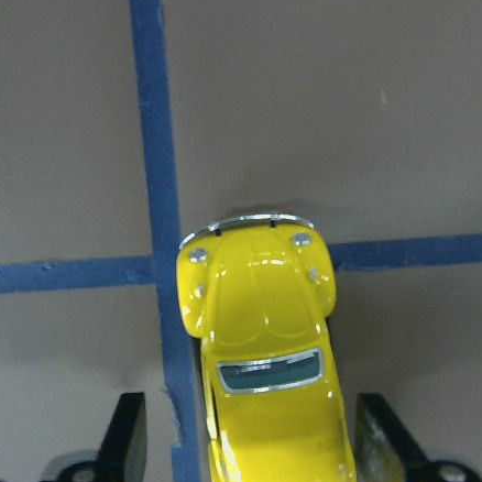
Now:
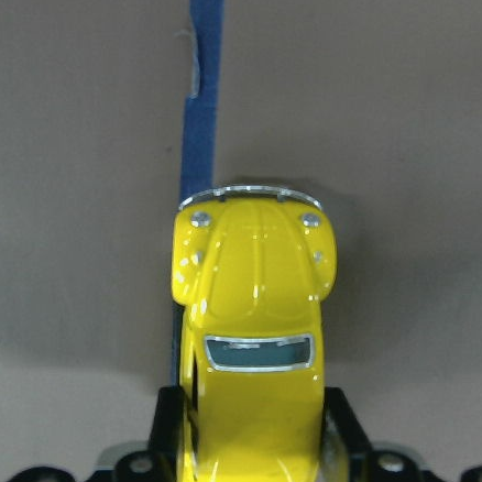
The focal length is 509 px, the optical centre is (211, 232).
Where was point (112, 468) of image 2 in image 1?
on the gripper
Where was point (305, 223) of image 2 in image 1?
moved
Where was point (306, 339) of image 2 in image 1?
moved
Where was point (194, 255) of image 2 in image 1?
moved
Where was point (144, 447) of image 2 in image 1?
on the gripper
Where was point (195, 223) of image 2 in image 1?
moved
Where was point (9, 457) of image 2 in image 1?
out of view
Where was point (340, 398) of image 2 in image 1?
on the gripper
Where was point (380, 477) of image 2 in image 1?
on the gripper
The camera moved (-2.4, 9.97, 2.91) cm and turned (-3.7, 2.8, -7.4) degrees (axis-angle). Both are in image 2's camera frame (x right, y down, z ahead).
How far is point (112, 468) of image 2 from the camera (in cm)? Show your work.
Same point in image 1: it moves with the camera, so can't triangulate
Depth by eye ≈ 11.2 cm
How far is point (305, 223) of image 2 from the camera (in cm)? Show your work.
Same point in image 1: it moved, so can't triangulate
Depth by eye ≈ 14.1 cm
